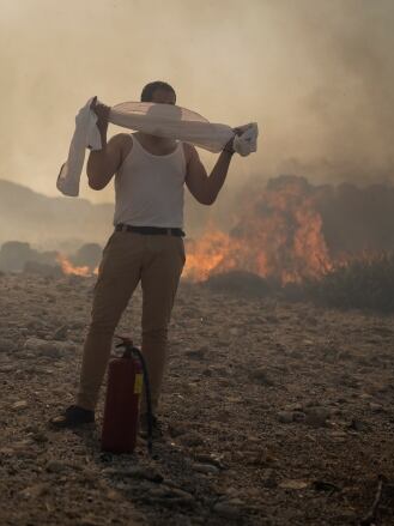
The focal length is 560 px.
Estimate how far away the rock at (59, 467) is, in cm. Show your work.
Opposite edges: (45, 467), (73, 467)
Real size: about 16.3 cm
Size in the image = 73 - 45 = 28 px
Depth = focal length * real size / size in the image = 560 * 16.3 / 28 = 326.0 cm
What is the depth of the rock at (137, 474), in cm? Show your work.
Opposite edges: (104, 469), (163, 477)
Real size: about 34.0 cm
Size in the image = sqrt((163 - 104)^2 + (477 - 469)^2) = 60 px
Depth = focal length * real size / size in the image = 560 * 34.0 / 60 = 317.3 cm
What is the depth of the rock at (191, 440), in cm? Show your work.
Opposite edges: (177, 439), (204, 439)
Real size: about 18.6 cm
Size in the image = 204 - 177 = 27 px
Depth = focal length * real size / size in the image = 560 * 18.6 / 27 = 385.8 cm
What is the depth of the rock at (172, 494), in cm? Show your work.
Opposite edges: (150, 491), (195, 502)
Real size: about 24.3 cm
Size in the image = sqrt((195 - 150)^2 + (502 - 491)^2) = 46 px
Depth = focal length * real size / size in the image = 560 * 24.3 / 46 = 295.8 cm
